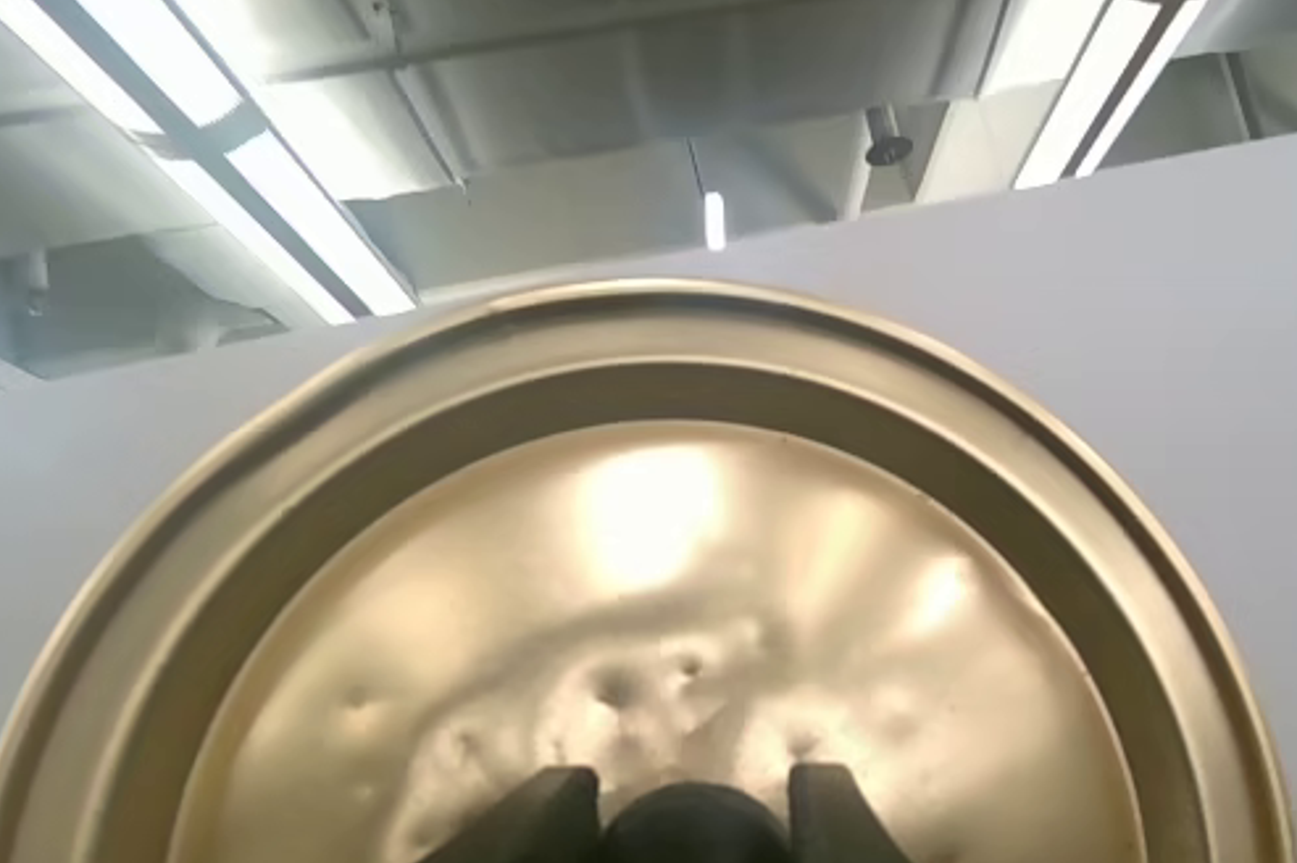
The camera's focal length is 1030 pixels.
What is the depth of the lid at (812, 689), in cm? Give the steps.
Physical size ≈ 15.9 cm
Endpoints: (48, 651), (1256, 712)
Size in pixels = √((1256 − 48)² + (712 − 651)²) = 1210 px
Depth = focal length × physical size ÷ size in pixels = 1030 × 15.9 ÷ 1210 = 13.5 cm
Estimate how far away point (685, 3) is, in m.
1.89
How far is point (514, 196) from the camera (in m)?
2.82
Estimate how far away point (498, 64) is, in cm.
205.9
